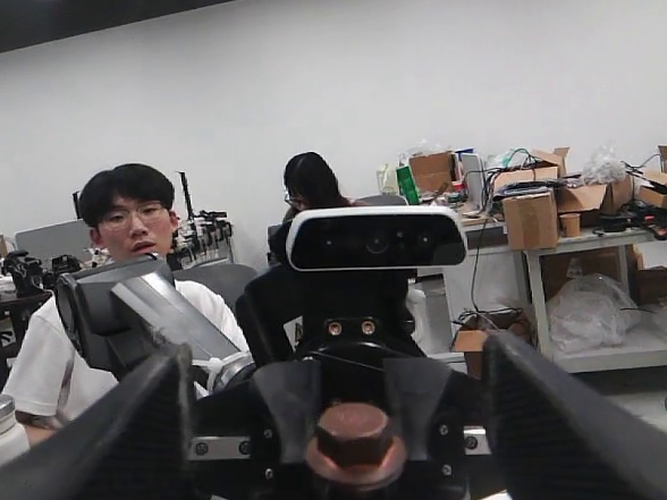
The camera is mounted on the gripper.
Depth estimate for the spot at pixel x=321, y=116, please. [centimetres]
345.6 cm.
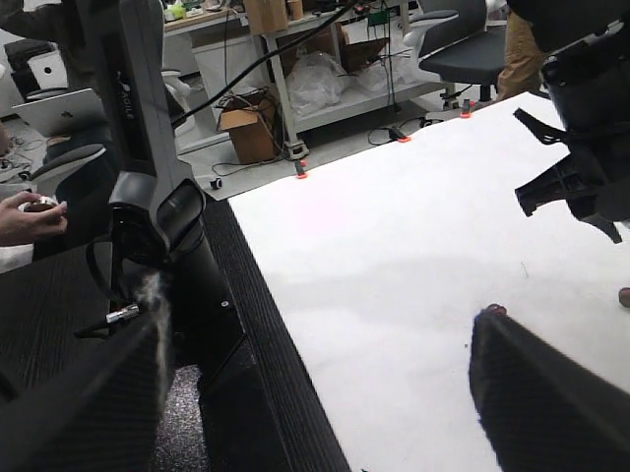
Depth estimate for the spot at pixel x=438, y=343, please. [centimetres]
48.3 cm.
